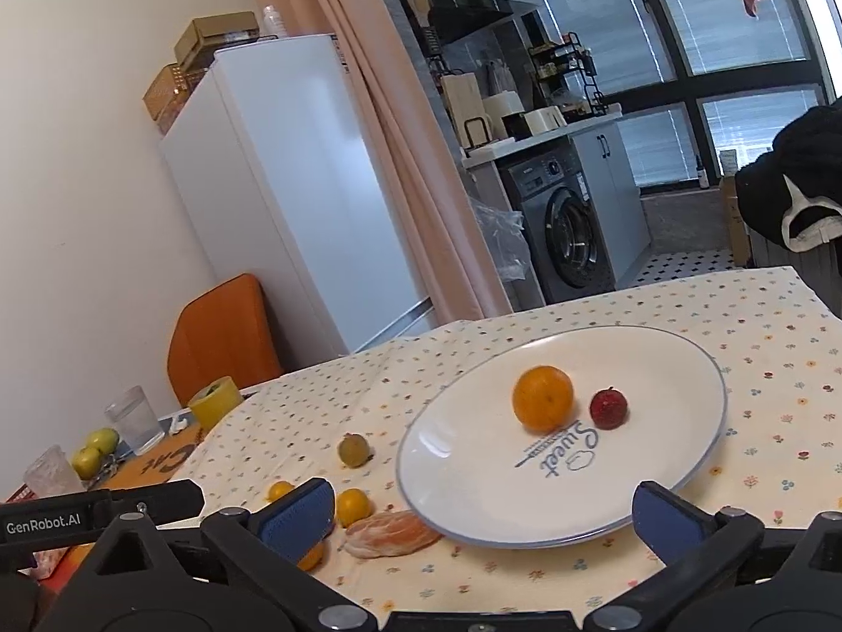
1. Perspective aside, which is smaller, the big orange at 542,394 or the red fruit at 608,408?
[A] the red fruit
[B] the big orange
[A] the red fruit
2. The white plate at 476,476 is the target. Which way does the red fruit at 608,408 have to move in the image to reach it, right or left?
[A] right
[B] left
[B] left
3. Using the wrist camera's axes, express the position of the big orange at 542,394 relative to the white plate at 476,476 as left/right, up/down and forward/back distances.
[A] 4.4 cm to the left, 5.3 cm up, 1.1 cm forward
[B] 4.4 cm to the left, 5.3 cm down, 1.1 cm forward
[C] 4.4 cm to the right, 5.3 cm down, 1.1 cm forward
[D] 4.4 cm to the right, 5.3 cm up, 1.1 cm forward
[D] 4.4 cm to the right, 5.3 cm up, 1.1 cm forward
